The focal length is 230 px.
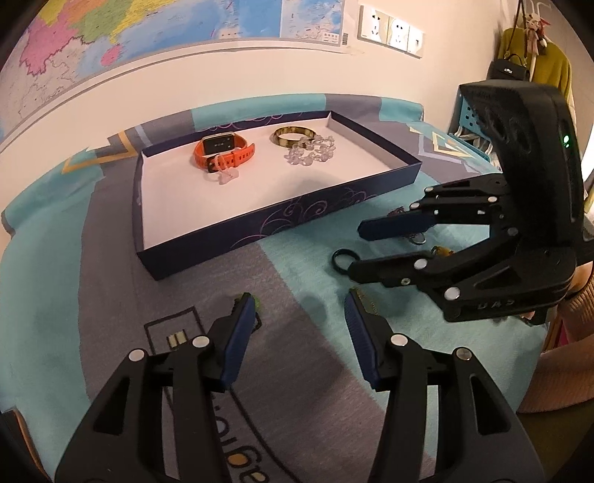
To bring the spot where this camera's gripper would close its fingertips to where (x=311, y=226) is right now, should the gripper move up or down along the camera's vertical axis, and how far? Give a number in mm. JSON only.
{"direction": "up", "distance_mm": 45}

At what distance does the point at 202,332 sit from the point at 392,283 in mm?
118

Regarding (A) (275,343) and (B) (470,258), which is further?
(A) (275,343)

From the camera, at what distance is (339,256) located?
17.2 centimetres

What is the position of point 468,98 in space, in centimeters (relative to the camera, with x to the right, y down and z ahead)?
(11.4, -9.5, 9.9)

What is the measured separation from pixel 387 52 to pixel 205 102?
1.416ft

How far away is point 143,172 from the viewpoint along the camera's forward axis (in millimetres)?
211

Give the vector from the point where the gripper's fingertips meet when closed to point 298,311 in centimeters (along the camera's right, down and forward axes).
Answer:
(0.0, 1.1, 0.8)

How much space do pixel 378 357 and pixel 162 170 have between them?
28.5 cm

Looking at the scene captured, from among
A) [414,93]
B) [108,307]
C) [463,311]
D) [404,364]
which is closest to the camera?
[404,364]

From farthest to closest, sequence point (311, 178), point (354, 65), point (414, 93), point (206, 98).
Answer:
point (414, 93)
point (354, 65)
point (206, 98)
point (311, 178)

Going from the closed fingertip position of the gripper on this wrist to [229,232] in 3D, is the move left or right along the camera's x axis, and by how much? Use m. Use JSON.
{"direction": "left", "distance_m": 0.048}

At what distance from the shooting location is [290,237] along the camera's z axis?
0.595 ft

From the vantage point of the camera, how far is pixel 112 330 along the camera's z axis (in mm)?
109

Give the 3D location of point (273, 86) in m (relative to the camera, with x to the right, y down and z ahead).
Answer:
(-0.045, -0.273, 0.339)

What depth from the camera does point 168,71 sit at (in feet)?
0.76

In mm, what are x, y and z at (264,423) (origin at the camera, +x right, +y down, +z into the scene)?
(-18, 96, 90)

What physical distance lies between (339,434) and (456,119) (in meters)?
1.05

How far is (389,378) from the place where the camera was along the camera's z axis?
0.198 ft

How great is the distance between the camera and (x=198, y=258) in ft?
0.50

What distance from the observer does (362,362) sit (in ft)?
0.26

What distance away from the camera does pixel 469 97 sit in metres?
0.10

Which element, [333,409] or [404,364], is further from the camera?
[333,409]

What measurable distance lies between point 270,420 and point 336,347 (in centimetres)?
5.8

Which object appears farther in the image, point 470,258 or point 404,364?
point 470,258

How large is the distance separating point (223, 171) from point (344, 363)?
0.20 metres

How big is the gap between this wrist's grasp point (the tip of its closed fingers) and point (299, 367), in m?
0.04
